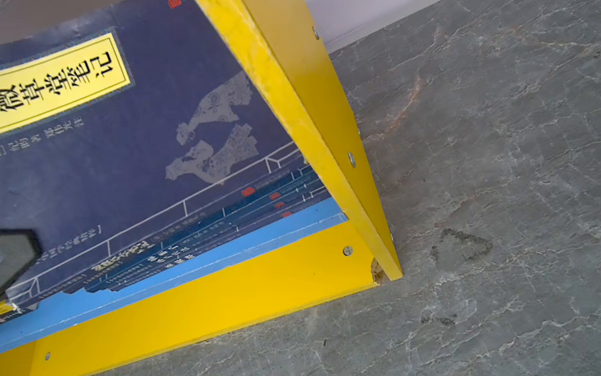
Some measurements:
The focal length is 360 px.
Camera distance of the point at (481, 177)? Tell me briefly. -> Along the camera's viewing axis, the point at (481, 177) is 34.0 cm out.
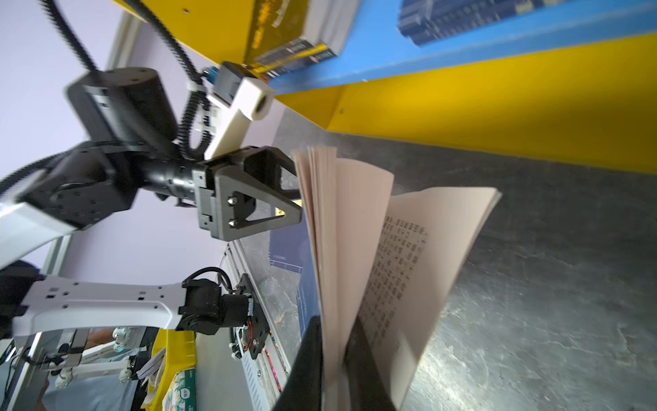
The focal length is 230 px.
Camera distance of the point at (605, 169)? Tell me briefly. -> Along the camera's viewing axis, the point at (605, 169) is 16.6 cm out.
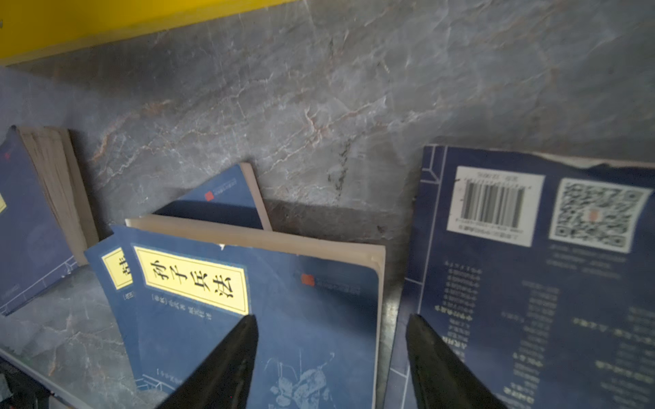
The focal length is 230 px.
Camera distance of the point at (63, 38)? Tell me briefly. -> Along the camera's viewing axis, the point at (63, 38) is 22.7 cm out.
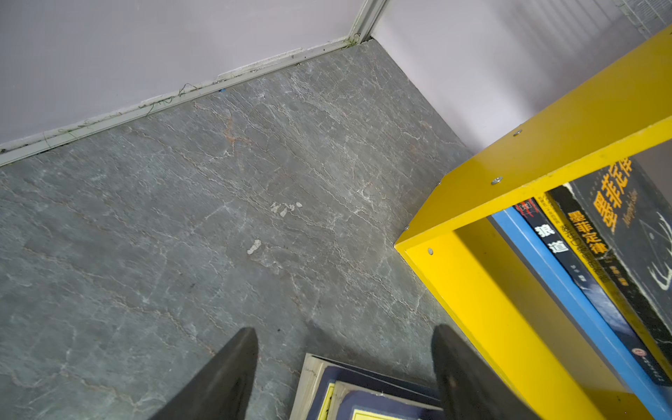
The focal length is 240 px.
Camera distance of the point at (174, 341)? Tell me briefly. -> Along the camera's viewing axis, the point at (174, 341) is 18.8 cm out.
